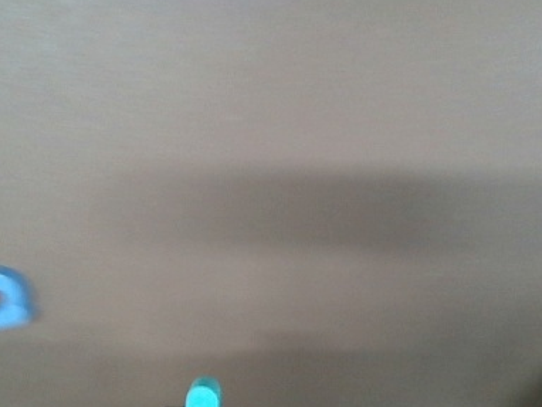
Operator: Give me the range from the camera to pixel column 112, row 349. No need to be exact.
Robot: roughly 22 centimeters
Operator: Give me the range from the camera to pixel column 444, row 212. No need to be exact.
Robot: roughly 22 centimeters
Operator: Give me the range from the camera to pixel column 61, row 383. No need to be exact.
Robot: roughly 23 centimeters
